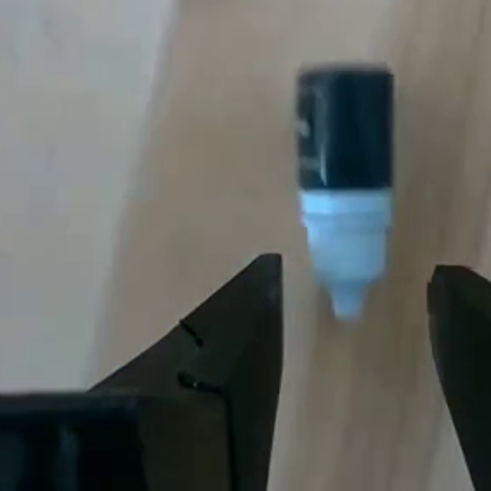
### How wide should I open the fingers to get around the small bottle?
0.017 meters

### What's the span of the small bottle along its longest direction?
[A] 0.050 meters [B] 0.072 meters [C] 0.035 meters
[A]

